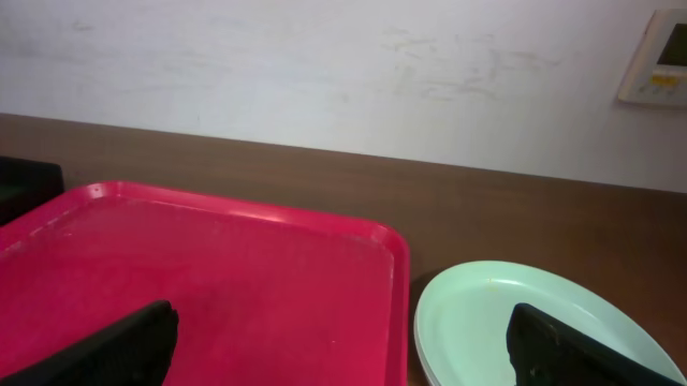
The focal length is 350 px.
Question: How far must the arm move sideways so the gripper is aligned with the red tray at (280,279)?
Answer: left: 0.060 m

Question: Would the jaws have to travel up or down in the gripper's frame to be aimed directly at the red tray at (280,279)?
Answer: down

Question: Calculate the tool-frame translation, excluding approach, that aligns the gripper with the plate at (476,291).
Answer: right: 0.129 m, down: 0.155 m

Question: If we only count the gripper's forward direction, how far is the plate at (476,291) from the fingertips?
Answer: about 0.194 m

